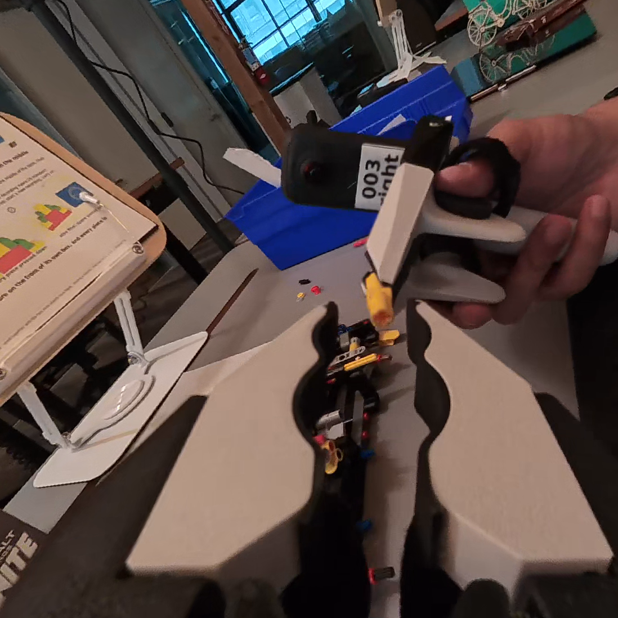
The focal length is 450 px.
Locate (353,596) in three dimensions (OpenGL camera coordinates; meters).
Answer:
(0.022, -0.137, -0.202)

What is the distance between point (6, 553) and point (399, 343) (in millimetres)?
355

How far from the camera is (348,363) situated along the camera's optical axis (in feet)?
0.972

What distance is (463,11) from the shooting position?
241.9 cm

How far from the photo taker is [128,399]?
58.1cm

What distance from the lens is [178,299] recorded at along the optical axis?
3736 millimetres

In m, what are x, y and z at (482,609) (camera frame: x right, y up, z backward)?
(0.022, -0.038, -0.052)

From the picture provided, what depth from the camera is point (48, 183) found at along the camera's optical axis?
56.4cm

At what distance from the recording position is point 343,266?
0.545 m

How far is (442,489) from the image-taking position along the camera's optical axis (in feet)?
0.226

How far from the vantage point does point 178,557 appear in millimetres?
65

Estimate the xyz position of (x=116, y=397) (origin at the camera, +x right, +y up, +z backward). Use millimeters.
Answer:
(-233, -115, -605)

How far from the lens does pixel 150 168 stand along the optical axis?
497.4cm
